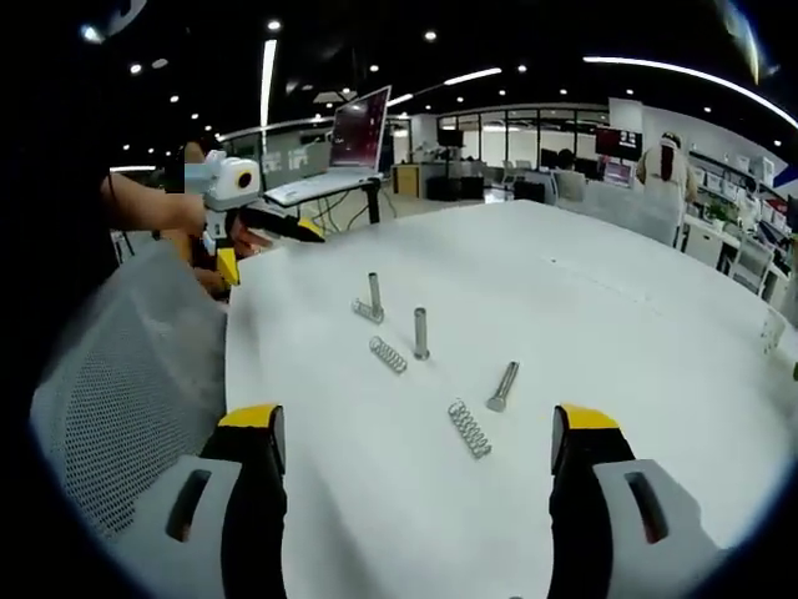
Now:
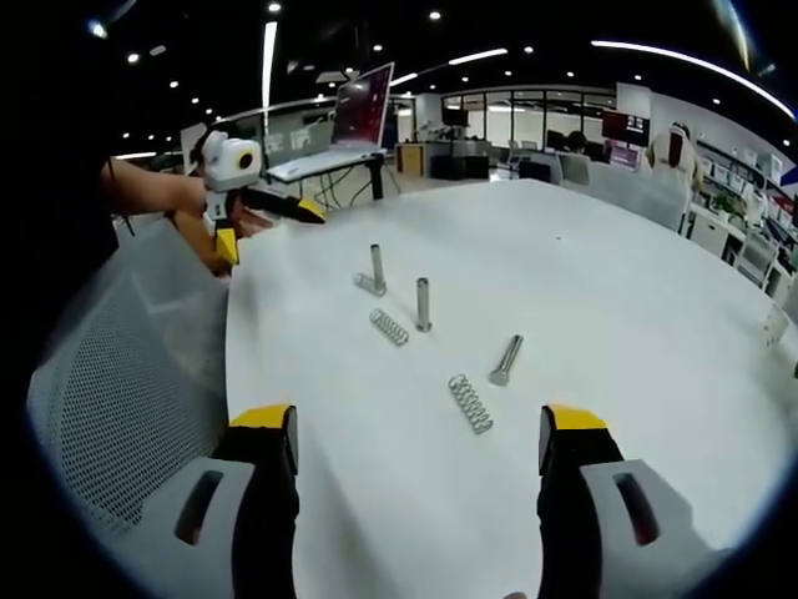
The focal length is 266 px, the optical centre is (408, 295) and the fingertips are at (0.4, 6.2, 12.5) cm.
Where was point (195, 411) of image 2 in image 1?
[196, 434]
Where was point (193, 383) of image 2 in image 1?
[194, 407]
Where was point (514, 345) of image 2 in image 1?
[510, 371]
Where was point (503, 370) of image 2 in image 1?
[500, 396]
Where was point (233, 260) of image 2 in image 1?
[234, 280]
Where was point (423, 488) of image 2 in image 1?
[423, 512]
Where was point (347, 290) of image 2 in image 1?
[345, 316]
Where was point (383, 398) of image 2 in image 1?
[382, 426]
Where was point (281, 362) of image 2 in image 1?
[280, 388]
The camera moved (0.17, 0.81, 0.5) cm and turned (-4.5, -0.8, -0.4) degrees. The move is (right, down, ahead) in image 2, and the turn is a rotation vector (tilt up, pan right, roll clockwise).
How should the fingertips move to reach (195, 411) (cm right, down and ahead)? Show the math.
Match in image 1: (196, 434)
Lens distortion: too large to triangulate
Depth ≈ 17.8 cm
Right of the camera ≈ -21.1 cm
Down from the camera ≈ 11.4 cm
Offset = (right, down, depth) - fingertips = (-21.1, 11.4, 17.8) - (0.4, 6.2, 12.5) = (-21.5, 5.2, 5.3) cm
Would closing now pinch that exact spot? no
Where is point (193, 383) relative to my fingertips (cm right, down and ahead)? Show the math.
Match in image 1: (194, 407)
Lens distortion: too large to triangulate
Depth ≈ 20.0 cm
Right of the camera ≈ -22.8 cm
Down from the camera ≈ 9.4 cm
Offset = (right, down, depth) - fingertips = (-22.8, 9.4, 20.0) - (0.4, 6.2, 12.5) = (-23.2, 3.2, 7.5) cm
Would closing now pinch that exact spot? no
